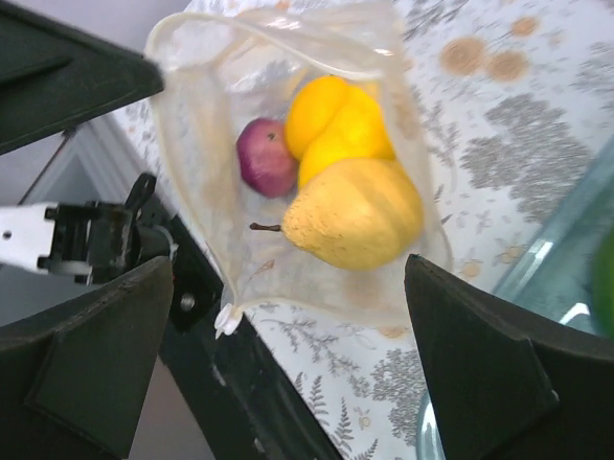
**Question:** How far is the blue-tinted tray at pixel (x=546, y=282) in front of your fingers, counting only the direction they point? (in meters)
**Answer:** 0.082 m

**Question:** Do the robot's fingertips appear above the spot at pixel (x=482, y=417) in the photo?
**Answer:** Yes

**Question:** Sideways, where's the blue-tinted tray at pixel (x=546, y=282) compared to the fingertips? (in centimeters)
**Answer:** Right by 19.9 cm

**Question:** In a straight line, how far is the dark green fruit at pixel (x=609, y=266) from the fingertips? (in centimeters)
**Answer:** 24.5 cm

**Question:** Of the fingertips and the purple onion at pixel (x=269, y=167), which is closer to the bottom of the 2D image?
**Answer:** The fingertips

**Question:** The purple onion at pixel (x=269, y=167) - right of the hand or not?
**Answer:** No

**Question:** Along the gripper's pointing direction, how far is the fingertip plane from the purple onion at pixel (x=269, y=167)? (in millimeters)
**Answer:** 191 mm

